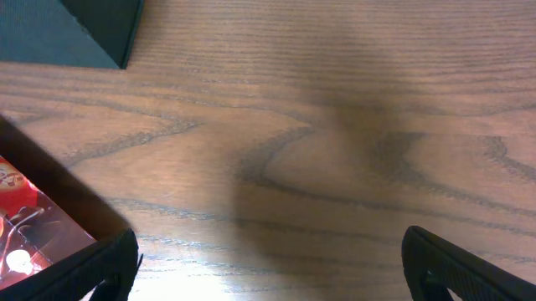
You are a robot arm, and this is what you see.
which way to nudge the arm for the red packet, left or right
left
Suppose you drive the end effector forward by 8 cm. Would you still come up short of the red packet?
Nope
